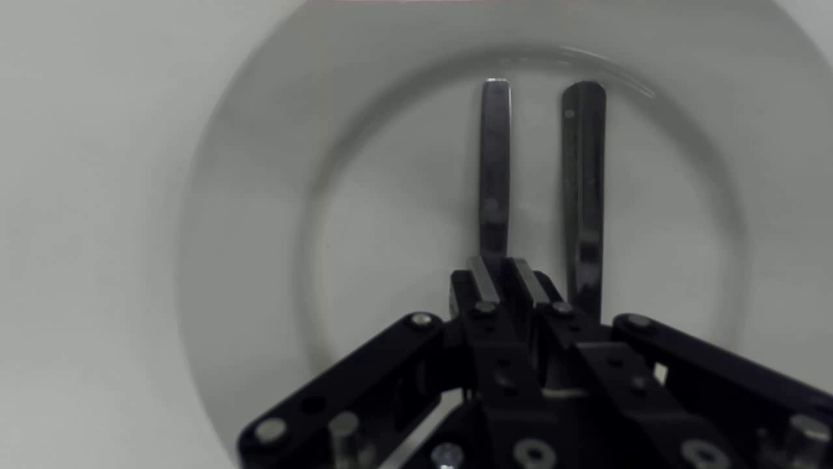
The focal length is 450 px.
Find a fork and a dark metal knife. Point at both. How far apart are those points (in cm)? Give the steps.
Fork: pixel (584, 157), depth ≈ 17.5 cm
Dark metal knife: pixel (496, 150), depth ≈ 17.6 cm
Gap across the image ≈ 3.4 cm
Depth gap = 17.6 - 17.5 = 0.1 cm
Straight-line distance = √(gap across the image² + depth gap²) = √(3.4² + 0.1²) = 3.4 cm
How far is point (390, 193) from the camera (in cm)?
18.1
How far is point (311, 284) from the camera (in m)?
0.183
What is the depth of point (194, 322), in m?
0.181
